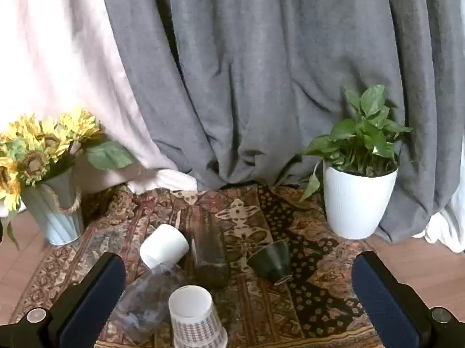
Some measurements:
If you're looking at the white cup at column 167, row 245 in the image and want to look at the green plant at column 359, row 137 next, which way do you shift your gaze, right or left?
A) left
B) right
B
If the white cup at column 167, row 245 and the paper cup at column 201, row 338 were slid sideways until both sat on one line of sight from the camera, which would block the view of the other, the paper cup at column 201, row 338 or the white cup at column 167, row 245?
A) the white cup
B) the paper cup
B
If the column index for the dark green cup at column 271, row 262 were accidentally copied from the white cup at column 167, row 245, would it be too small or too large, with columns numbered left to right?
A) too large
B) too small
B
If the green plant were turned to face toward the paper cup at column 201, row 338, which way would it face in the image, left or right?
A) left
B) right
A
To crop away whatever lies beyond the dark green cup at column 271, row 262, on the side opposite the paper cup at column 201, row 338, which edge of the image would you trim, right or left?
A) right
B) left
A
